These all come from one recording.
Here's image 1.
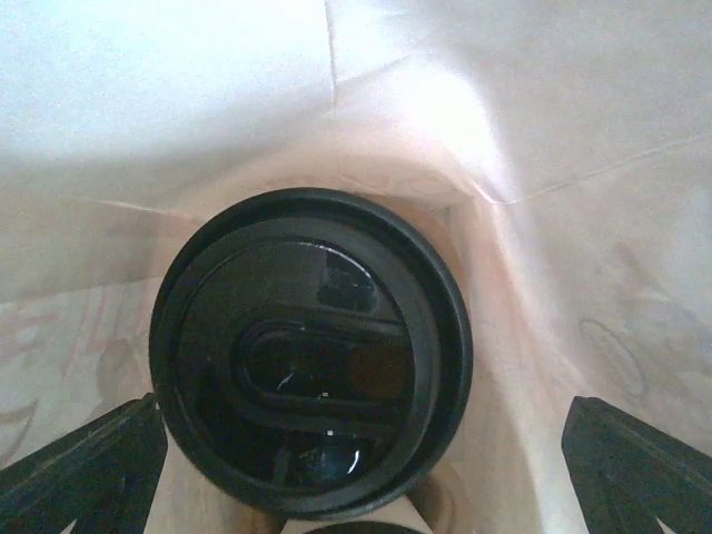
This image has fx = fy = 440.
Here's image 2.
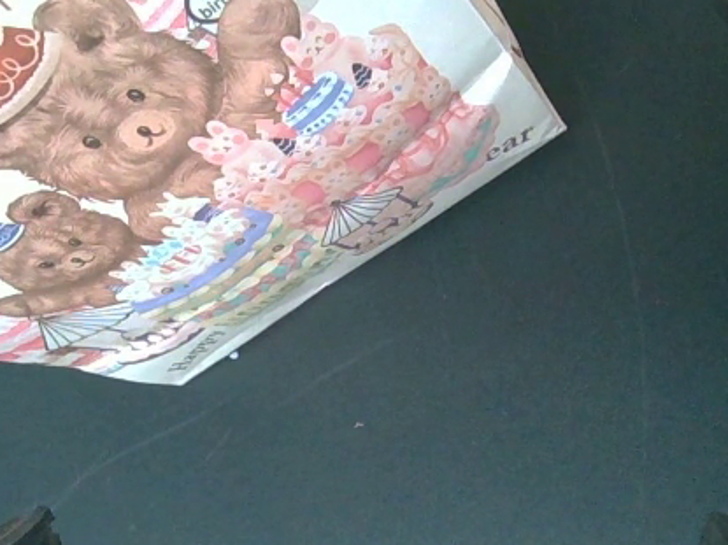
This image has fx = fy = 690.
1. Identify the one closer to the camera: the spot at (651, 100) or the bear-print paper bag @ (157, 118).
the bear-print paper bag @ (157, 118)
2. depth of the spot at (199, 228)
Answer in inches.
8.4 inches
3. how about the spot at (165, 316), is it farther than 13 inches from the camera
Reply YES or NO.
NO
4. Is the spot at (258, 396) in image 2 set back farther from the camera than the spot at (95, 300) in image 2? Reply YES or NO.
YES
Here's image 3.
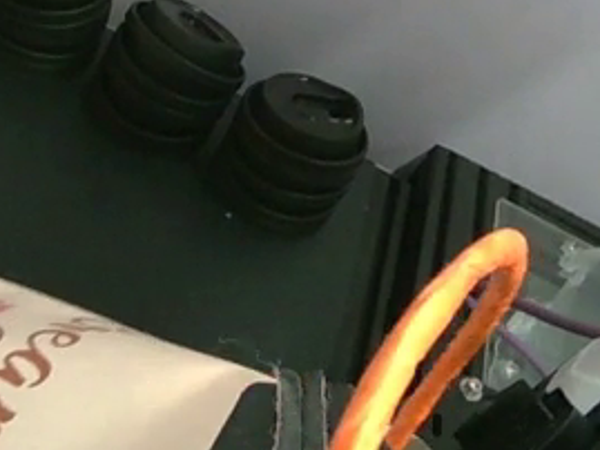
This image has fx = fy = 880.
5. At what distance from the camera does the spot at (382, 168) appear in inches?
29.3 inches
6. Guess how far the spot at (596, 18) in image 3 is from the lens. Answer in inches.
24.0 inches
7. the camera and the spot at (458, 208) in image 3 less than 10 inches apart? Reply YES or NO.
NO
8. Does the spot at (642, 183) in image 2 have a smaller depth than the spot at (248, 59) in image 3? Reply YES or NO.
YES
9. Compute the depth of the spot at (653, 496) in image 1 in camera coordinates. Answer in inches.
2.6 inches
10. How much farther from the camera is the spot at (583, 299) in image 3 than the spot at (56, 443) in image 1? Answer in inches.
23.6 inches
